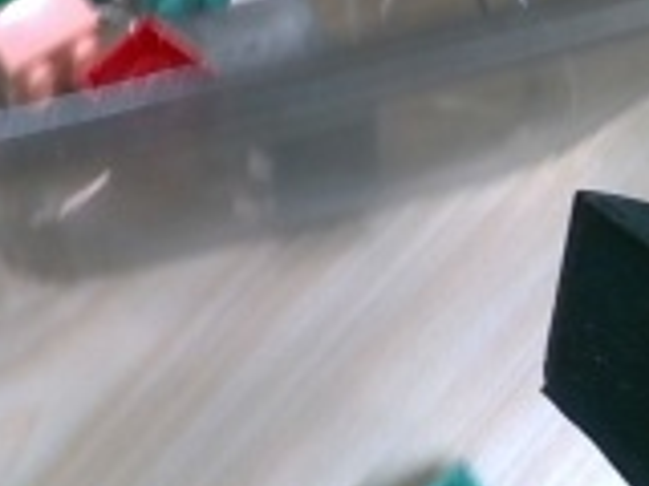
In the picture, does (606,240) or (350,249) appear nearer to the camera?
(606,240)

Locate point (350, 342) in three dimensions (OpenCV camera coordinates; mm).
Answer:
(6, 29, 266)

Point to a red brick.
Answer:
(143, 58)

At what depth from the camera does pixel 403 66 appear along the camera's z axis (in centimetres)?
14.9

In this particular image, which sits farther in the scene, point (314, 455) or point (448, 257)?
point (448, 257)

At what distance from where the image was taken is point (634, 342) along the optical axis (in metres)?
0.095

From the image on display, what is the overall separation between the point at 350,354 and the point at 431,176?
0.184ft

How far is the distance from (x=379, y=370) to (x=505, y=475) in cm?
4.3

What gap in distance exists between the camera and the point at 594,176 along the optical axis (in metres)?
0.304

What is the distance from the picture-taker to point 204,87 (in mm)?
139

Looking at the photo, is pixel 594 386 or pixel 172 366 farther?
pixel 172 366

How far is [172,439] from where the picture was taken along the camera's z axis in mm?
245

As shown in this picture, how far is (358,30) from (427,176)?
0.220 feet

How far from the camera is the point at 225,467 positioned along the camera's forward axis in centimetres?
24.6

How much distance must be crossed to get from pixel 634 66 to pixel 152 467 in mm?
157

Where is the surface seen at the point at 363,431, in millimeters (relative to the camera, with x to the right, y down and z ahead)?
(9, 52, 258)

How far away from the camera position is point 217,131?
0.140 m

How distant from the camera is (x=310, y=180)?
0.737 feet
